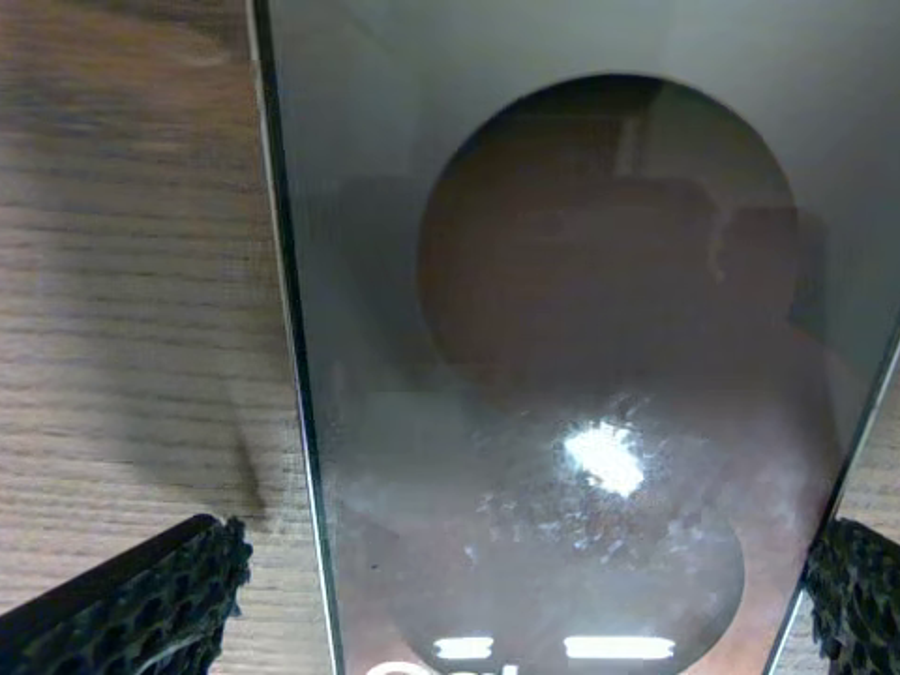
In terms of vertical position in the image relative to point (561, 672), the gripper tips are further up.
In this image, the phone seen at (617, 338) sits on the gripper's right.
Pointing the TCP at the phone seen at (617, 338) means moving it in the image up.
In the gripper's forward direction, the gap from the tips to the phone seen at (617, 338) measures 0.8 cm.
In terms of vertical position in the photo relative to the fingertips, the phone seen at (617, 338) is further up.
